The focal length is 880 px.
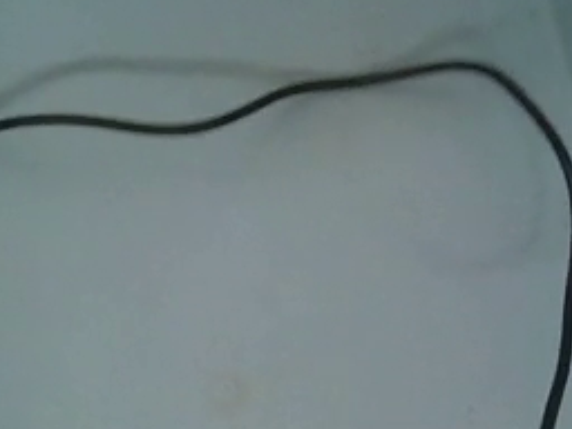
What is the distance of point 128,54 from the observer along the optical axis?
219 millimetres

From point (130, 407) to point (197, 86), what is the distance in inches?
3.04

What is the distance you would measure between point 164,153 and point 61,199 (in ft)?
0.088

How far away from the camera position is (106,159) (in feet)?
0.701

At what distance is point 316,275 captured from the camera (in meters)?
0.201

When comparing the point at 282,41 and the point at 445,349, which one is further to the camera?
the point at 282,41

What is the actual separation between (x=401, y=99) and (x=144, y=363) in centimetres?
8.5

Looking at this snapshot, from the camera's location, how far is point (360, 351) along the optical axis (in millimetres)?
196

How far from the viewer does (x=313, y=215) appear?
204 millimetres

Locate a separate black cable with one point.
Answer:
[304, 83]

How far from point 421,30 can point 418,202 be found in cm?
4.2

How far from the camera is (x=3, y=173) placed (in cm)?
21.7

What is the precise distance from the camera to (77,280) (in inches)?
8.21

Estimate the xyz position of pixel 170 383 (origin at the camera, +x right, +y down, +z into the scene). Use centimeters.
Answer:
(-2.6, 3.9, 20.0)

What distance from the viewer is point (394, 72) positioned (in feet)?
0.686

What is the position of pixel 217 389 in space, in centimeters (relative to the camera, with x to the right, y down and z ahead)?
(-1.5, 4.0, 19.9)
